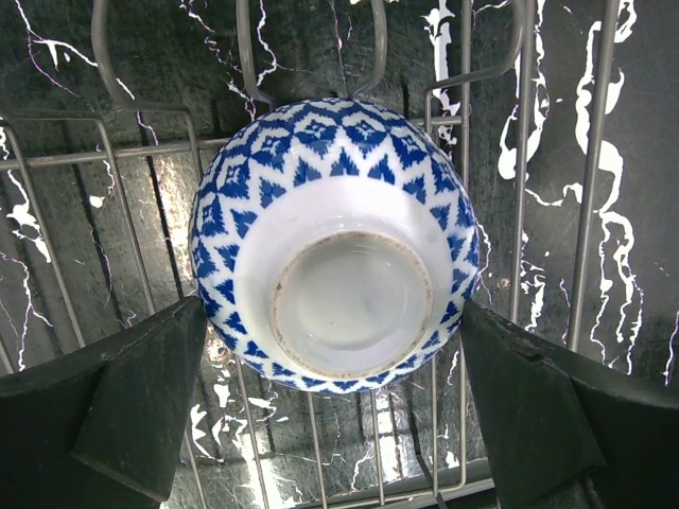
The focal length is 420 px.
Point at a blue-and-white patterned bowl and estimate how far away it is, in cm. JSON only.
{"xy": [335, 243], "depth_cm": 11.4}
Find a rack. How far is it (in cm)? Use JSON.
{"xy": [437, 492], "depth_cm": 25.8}
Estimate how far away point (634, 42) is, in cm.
18.4
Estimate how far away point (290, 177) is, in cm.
11.7
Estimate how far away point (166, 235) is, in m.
0.18
